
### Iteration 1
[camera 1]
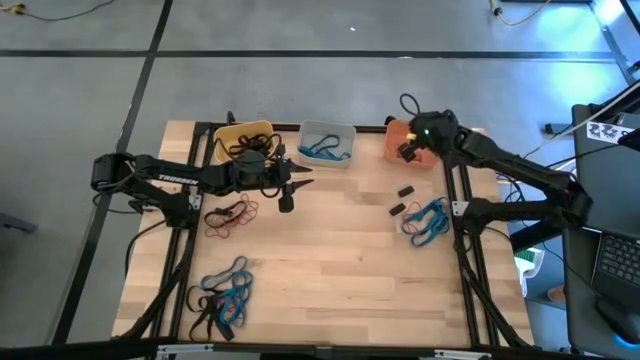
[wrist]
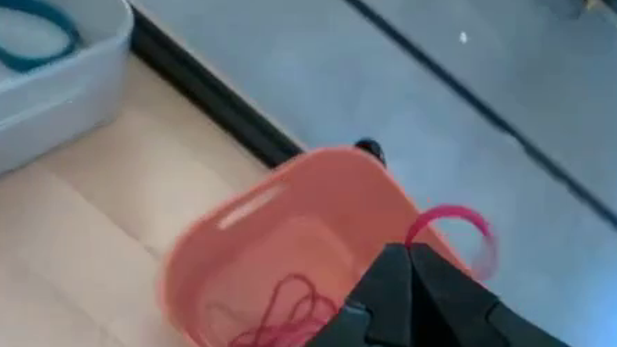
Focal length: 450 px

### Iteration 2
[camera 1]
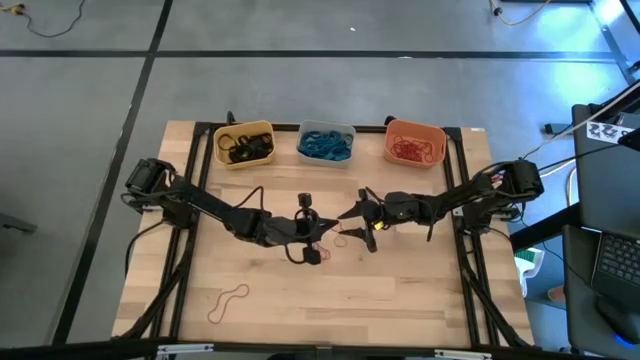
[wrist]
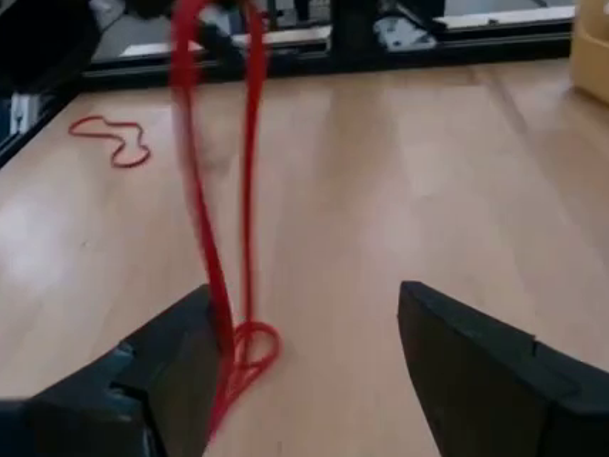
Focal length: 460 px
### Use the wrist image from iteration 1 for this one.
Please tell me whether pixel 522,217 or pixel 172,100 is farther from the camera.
pixel 522,217

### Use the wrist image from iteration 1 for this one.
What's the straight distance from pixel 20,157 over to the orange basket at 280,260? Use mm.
165

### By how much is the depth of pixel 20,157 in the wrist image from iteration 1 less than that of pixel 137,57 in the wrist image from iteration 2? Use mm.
294

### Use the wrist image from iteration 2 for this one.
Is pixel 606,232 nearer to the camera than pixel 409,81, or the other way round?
pixel 606,232

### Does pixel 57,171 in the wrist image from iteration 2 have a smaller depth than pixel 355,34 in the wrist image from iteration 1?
yes

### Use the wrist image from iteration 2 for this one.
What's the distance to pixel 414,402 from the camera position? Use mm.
212

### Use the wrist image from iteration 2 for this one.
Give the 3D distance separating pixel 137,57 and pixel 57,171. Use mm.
237

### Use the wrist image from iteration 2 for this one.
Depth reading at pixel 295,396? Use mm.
216

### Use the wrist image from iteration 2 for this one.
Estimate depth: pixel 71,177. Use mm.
397

